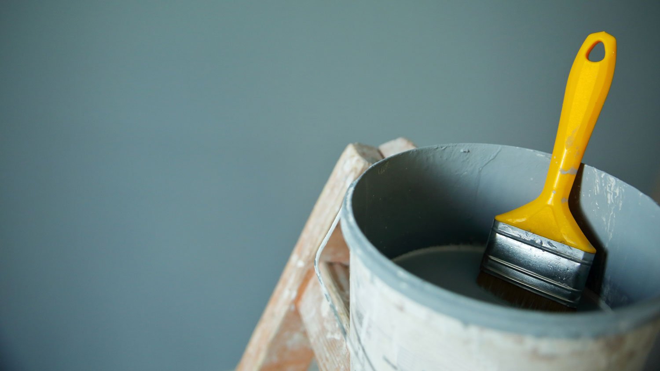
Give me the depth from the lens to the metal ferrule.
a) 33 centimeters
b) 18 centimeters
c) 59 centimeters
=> a) 33 centimeters
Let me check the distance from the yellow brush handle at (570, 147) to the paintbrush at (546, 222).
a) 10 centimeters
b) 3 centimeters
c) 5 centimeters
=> c) 5 centimeters
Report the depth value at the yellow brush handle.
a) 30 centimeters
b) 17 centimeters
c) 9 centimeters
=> a) 30 centimeters
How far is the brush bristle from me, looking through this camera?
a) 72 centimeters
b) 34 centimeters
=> b) 34 centimeters
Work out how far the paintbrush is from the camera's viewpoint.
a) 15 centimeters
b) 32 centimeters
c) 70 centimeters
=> b) 32 centimeters
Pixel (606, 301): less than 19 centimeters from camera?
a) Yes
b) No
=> b) No
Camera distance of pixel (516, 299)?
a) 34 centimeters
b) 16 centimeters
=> a) 34 centimeters
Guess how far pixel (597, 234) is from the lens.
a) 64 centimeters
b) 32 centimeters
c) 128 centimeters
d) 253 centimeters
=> b) 32 centimeters
